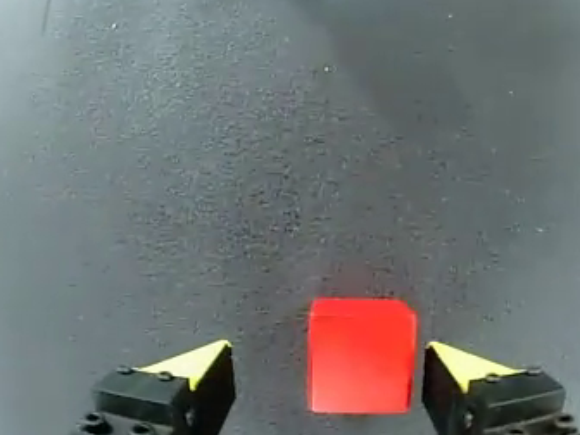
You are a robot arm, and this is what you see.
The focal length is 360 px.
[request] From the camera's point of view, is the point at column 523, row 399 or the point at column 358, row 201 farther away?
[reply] The point at column 358, row 201
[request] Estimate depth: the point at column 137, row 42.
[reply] Approximately 15.1 cm
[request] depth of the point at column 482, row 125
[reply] Approximately 12.6 cm
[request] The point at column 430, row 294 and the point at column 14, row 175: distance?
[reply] Approximately 21.1 cm
